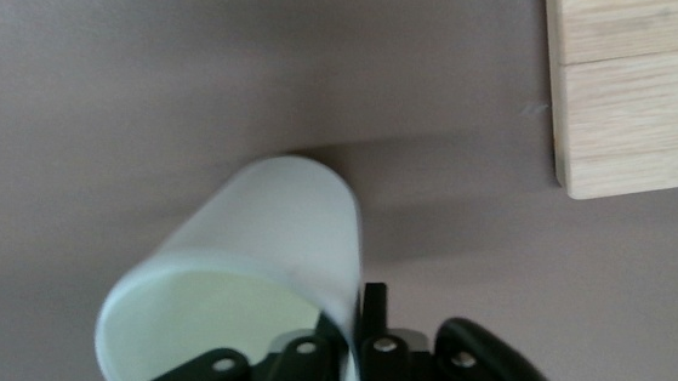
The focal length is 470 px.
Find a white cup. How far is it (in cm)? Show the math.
Location: (266, 259)
Endpoints: (137, 265), (356, 296)
Span in the image = √((356 − 137)² + (296 − 265)²) = 221 px
True span ≈ 6.2 cm
Distance = focal length × true span / span in the image = 470 × 6.2 / 221 = 13.2 cm
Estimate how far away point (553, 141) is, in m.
0.187
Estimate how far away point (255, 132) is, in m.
0.191
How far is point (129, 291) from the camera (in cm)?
13.3
